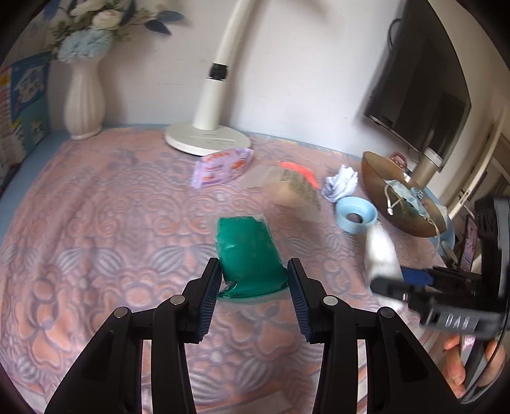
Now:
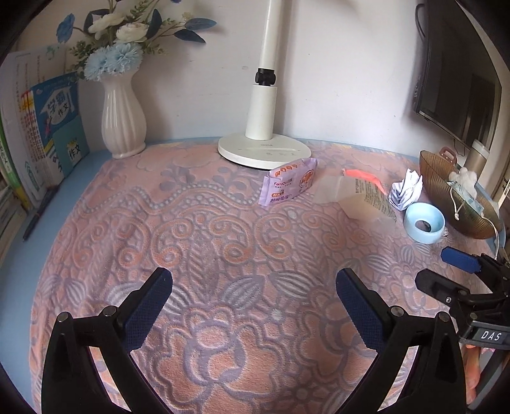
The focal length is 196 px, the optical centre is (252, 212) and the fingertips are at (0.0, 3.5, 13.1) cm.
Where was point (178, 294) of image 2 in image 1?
[113, 259]
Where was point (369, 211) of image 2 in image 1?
[293, 198]
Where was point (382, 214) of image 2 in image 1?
[305, 202]
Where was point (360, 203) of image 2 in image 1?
[284, 190]
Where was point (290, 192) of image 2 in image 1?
[220, 177]
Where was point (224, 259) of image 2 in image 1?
[154, 231]
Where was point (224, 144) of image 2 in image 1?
[170, 131]
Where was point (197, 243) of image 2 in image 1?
[133, 216]
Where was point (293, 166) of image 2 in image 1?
[225, 154]
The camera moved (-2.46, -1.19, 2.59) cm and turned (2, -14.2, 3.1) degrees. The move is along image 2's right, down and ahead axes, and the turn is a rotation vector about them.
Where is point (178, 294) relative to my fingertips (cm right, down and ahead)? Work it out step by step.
Match in image 1: (113, 259)
Lens distortion: significant, but it mostly cancels in the depth
Corrected for the turn = (113, 259) rotated by (-2, 14.2, -3.1) degrees = (178, 265)
Disparity in y = 265 - 294 = -29 px
Pixels from centre = 265 - 212 = 53 px
Depth = (focal length × move down - pixels from centre × move ahead) / disparity = (196 × (-1.19) - 53 × 2.59) / (-29) = (-233.24 - 137.27) / (-29) = -370.51 / (-29) = 12.8 cm
Right of the camera ≈ -5.5 cm
Down from the camera ≈ 6.0 cm
Offset = (right, down, depth) - fingertips = (-5.5, 6.0, 12.8) - (0.0, 3.5, 13.1) = (-5.5, 2.5, -0.3) cm
Between the fingers? no
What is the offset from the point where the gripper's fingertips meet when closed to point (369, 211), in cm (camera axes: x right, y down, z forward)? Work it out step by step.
Match in image 1: (293, 198)
Lens distortion: too large to triangulate
Depth by eye ≈ 17.8 cm
Right of the camera ≈ 12.2 cm
Down from the camera ≈ -0.2 cm
Offset = (right, down, depth) - fingertips = (12.2, -0.2, 17.8) - (0.0, 3.5, 13.1) = (12.2, -3.7, 4.7) cm
Between the fingers? no
